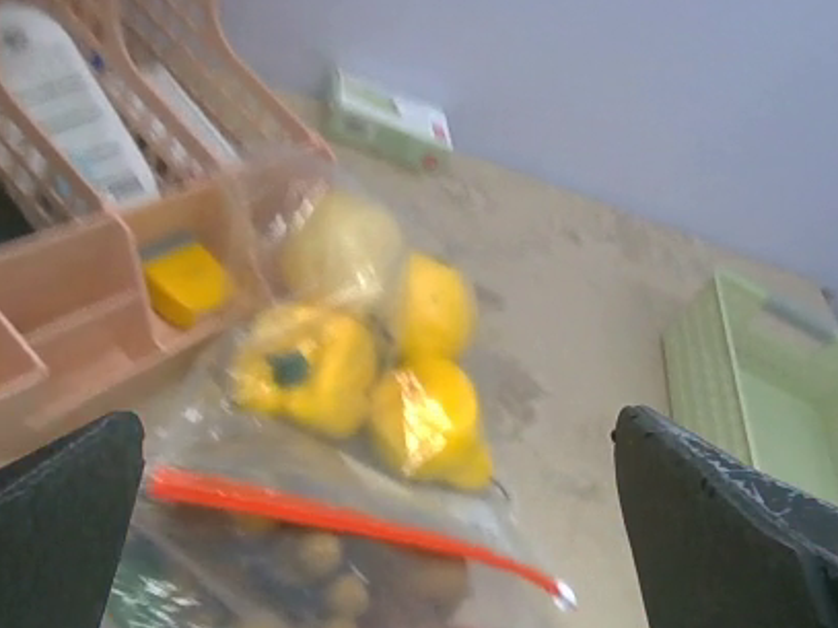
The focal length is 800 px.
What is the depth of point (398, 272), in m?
0.465
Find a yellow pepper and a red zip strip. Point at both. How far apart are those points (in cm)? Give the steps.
Yellow pepper: at (307, 357), depth ≈ 42.4 cm
Red zip strip: at (169, 484), depth ≈ 31.7 cm
Difference in the image plane ≈ 5.8 cm
Depth difference = 42.4 - 31.7 = 10.7 cm
Total distance = sqrt(difference in the image plane^2 + depth difference^2) = sqrt(5.8^2 + 10.7^2) = 12.2 cm
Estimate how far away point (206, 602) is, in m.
0.325
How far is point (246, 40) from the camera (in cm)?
67.0
